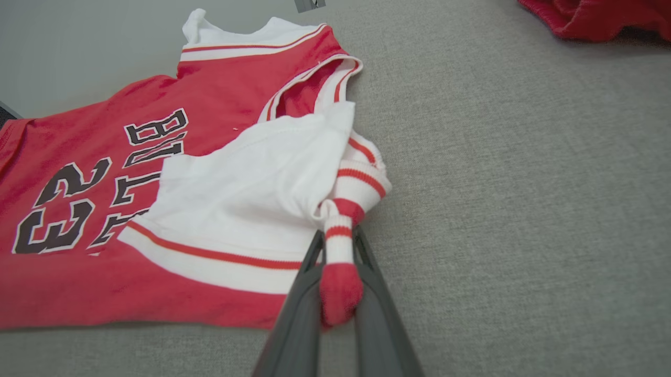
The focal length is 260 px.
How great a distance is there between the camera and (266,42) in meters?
0.233

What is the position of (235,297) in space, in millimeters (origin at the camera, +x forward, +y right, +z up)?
(116, -44, -40)

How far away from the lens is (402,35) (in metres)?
0.219

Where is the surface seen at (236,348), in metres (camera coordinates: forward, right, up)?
(0.118, -0.044, -0.064)

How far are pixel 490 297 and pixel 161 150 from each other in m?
0.231

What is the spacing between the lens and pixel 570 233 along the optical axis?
0.109m

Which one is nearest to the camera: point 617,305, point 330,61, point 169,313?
point 617,305

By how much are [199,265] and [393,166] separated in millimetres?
112

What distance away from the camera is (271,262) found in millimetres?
117

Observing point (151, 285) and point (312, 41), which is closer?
point (151, 285)

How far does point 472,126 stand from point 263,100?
0.145 meters

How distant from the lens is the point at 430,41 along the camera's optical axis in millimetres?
202

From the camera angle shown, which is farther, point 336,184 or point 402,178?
point 402,178

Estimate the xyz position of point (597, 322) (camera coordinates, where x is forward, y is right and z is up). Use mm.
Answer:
(92, 100, -43)

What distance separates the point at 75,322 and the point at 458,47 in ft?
0.995

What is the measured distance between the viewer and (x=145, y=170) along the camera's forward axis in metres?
0.187

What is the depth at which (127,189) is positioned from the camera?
0.182 m

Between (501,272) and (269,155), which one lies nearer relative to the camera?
(501,272)

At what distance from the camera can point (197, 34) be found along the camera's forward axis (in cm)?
25.5

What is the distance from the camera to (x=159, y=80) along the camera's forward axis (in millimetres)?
258

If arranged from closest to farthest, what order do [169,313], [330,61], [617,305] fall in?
[617,305]
[169,313]
[330,61]

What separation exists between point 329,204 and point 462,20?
228 millimetres

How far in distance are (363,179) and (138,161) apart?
19.0 cm
